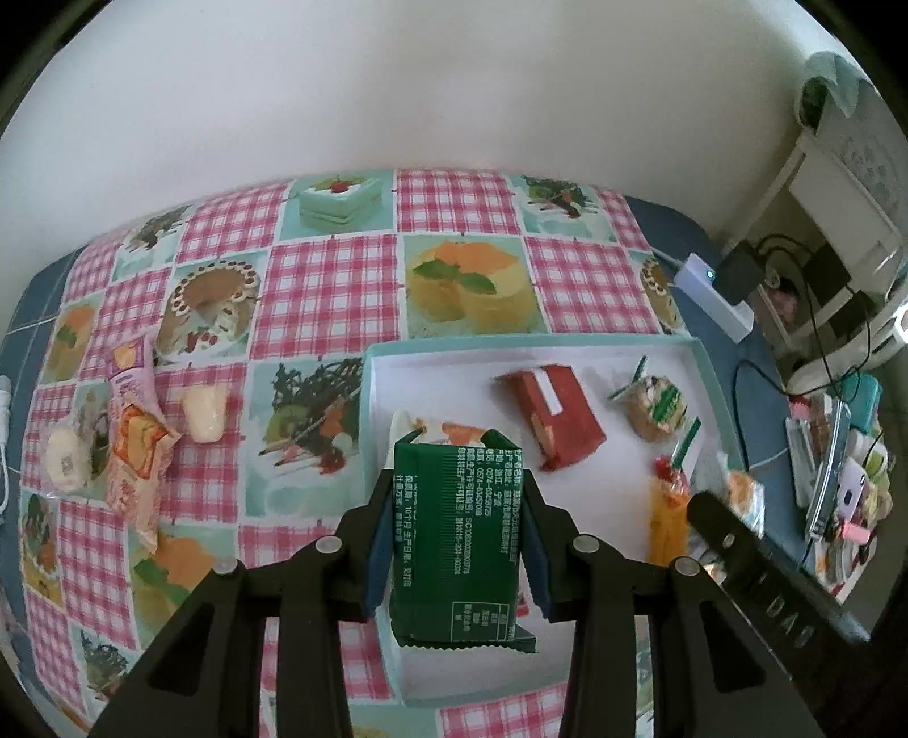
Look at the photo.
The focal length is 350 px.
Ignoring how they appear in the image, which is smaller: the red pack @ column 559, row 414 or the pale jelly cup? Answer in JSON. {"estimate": "pale jelly cup"}
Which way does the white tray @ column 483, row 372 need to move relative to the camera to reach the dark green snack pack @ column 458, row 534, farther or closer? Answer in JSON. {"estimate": "closer"}
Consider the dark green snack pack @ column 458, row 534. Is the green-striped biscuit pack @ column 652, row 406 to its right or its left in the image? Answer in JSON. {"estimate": "right"}
